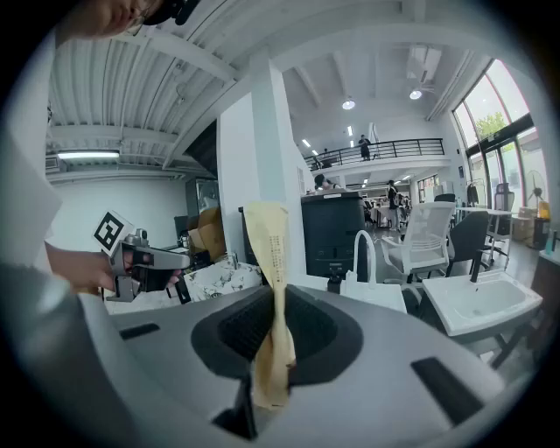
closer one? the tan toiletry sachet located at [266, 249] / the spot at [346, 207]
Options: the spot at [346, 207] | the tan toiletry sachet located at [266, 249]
the tan toiletry sachet located at [266, 249]
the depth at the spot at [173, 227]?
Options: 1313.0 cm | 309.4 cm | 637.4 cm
309.4 cm
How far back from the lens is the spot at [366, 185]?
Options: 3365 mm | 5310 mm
5310 mm
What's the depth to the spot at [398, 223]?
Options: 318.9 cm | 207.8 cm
318.9 cm
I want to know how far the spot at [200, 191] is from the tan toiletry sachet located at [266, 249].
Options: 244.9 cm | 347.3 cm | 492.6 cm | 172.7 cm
244.9 cm
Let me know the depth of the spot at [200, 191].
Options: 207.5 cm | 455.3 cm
207.5 cm
